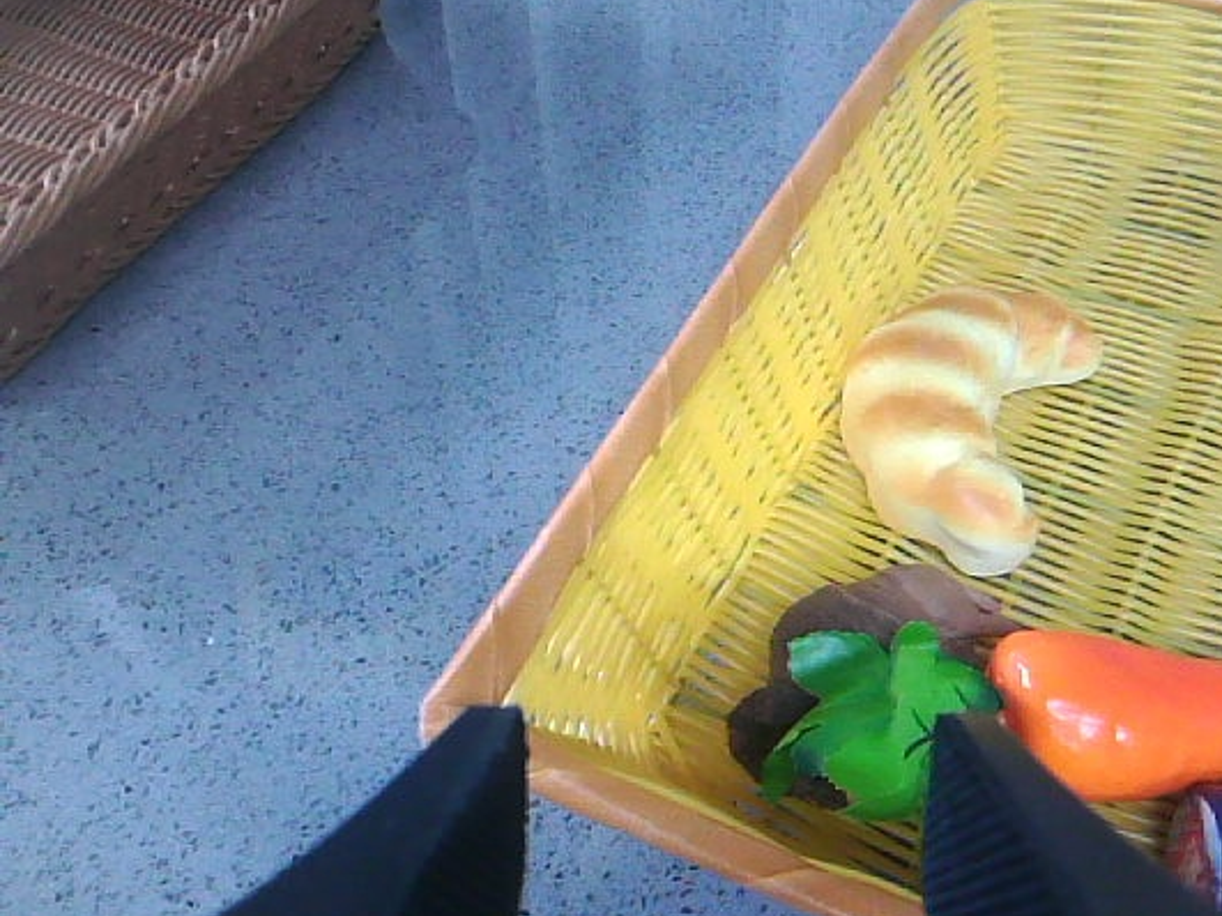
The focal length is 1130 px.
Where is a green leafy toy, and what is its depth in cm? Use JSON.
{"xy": [882, 698], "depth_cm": 25.0}
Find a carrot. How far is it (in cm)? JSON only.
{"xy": [1128, 721], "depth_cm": 26.4}
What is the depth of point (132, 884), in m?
0.29
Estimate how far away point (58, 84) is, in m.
0.47
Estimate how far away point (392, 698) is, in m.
0.33
